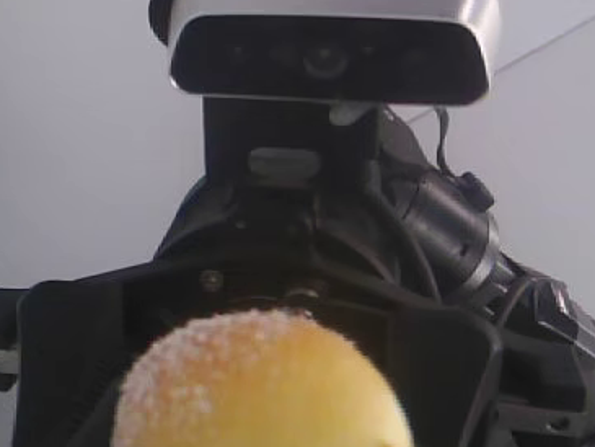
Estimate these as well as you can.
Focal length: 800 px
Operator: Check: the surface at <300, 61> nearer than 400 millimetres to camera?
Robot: yep
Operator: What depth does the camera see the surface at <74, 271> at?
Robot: 1005 millimetres
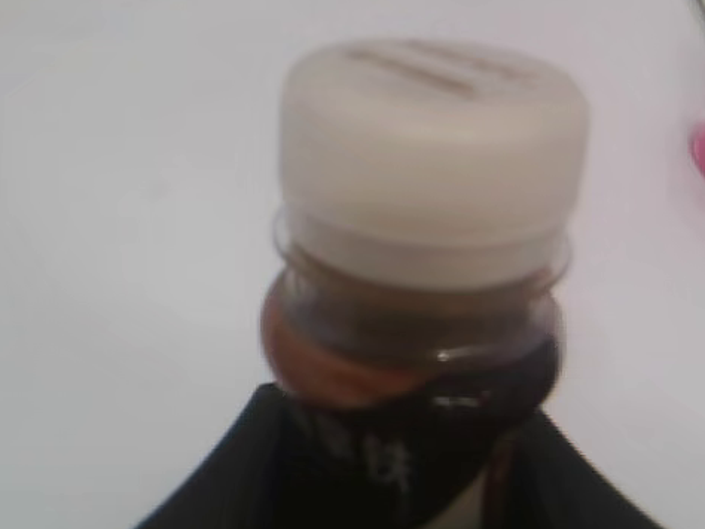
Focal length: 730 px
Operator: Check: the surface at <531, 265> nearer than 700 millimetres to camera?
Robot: yep
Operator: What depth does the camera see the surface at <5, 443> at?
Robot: 287 millimetres
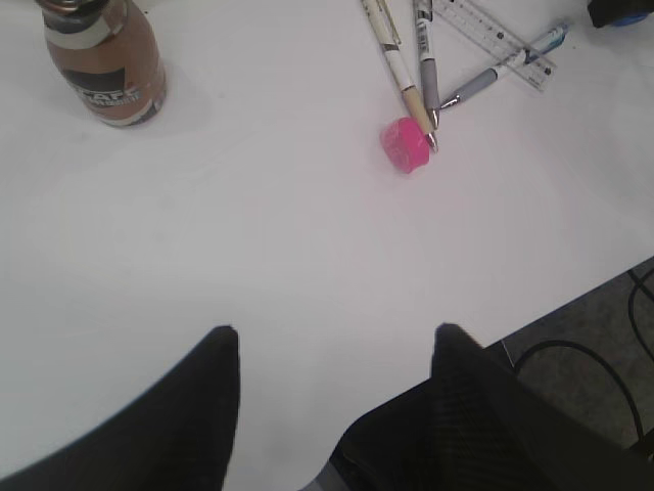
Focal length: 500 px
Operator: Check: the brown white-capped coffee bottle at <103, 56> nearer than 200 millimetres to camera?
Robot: nope
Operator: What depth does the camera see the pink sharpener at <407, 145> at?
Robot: 362 millimetres
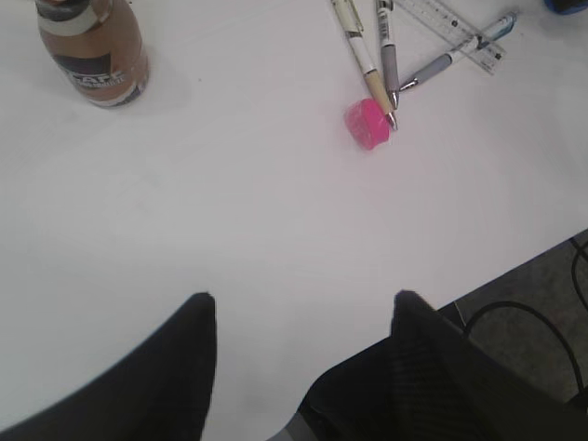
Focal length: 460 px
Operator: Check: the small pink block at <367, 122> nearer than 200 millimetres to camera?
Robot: nope
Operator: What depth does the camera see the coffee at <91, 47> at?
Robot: 262 millimetres
